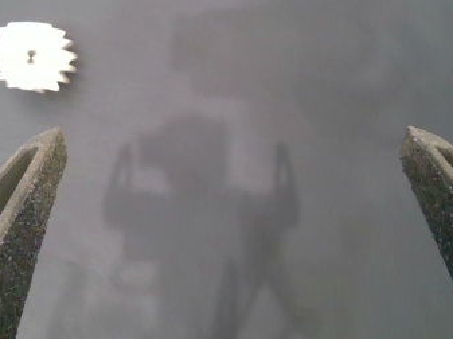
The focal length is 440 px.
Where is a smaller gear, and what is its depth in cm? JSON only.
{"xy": [32, 58], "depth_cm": 27.5}
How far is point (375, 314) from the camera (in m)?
0.30
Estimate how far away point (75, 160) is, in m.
0.29
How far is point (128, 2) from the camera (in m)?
0.29
